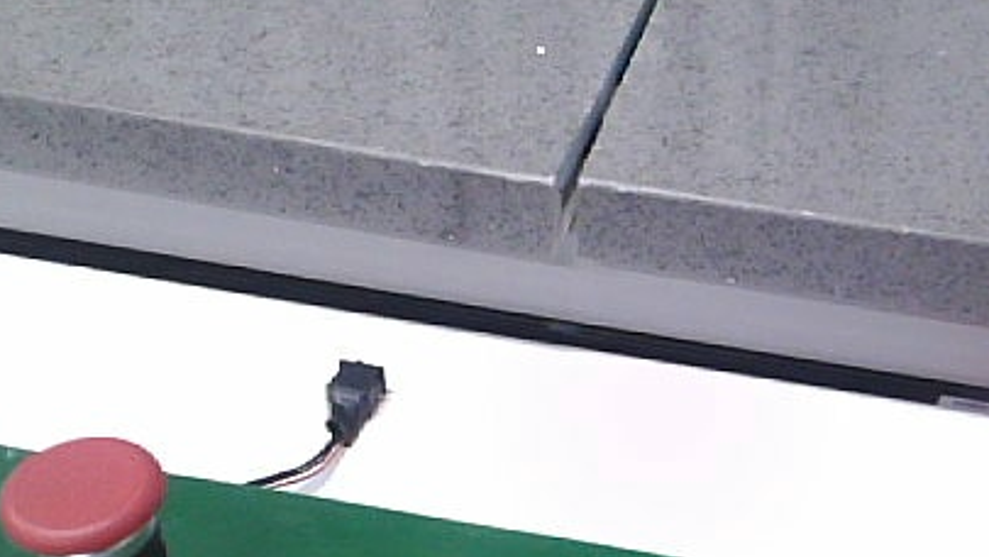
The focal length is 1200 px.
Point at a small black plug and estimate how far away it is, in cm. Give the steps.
Position in the image: (357, 387)
Opposite edges: (332, 434), (370, 366)
Size in the image = sqrt((370 - 332)^2 + (434 - 366)^2) = 78 px
Physical size: about 3.5 cm
Distance from the camera = focal length * physical size / size in the image = 1200 * 3.5 / 78 = 53.8 cm
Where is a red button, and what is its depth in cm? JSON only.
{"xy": [86, 492], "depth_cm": 29.0}
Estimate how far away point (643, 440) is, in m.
0.517
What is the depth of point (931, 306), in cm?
49.7
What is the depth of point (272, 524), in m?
0.380
